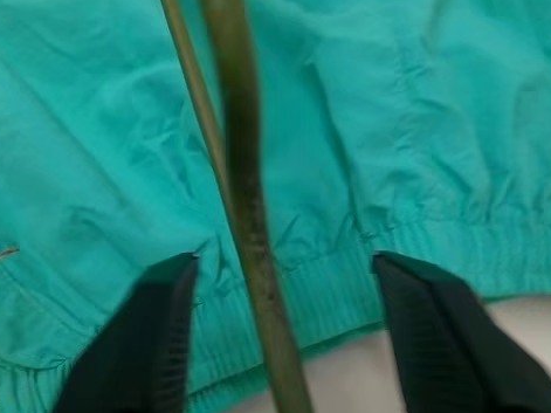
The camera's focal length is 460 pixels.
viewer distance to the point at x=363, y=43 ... 14.7 cm.
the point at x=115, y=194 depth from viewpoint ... 14.0 cm.
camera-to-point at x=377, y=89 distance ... 14.3 cm.
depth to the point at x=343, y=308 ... 12.5 cm.
